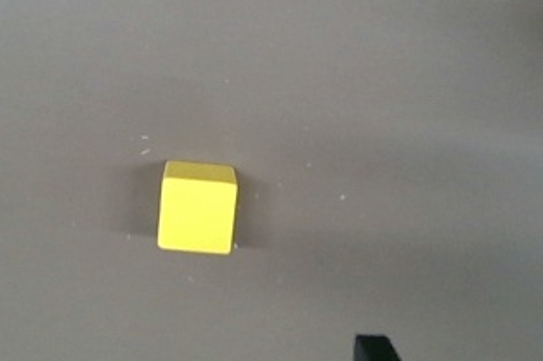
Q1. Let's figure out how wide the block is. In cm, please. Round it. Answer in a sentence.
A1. The estimated width of the block is 5 cm.

